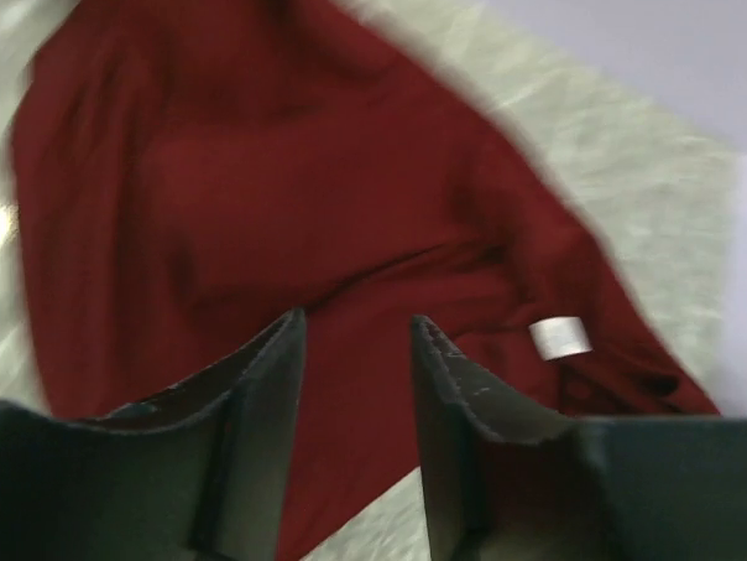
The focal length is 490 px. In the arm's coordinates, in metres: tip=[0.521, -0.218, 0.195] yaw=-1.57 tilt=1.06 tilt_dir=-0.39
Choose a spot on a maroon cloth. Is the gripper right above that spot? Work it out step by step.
Maroon cloth: at (235, 159)
Going straight down, the gripper lands at: (212, 309)
Error right in the image ≈ 0.008 m
Error up in the image ≈ 0.087 m
Image right, in the arm's axes = (cos(yaw), sin(yaw)) = (cos(-1.57), sin(-1.57)) = (0.001, -1.000)
Image up, in the arm's axes = (-sin(yaw), cos(yaw)) = (1.000, 0.001)
Move = error right × image right + error up × image up = 0.008 × (0.001, -1.000) + 0.087 × (1.000, 0.001) = (0.087, -0.008) m
New position = tip + move = (0.521, -0.218) + (0.087, -0.008) = (0.608, -0.226) m
Distance to move = √(0.087² + (-0.008)²) = 0.087 m
Lined up (within 0.02 m)? 0.087 ≥ 0.02, so no
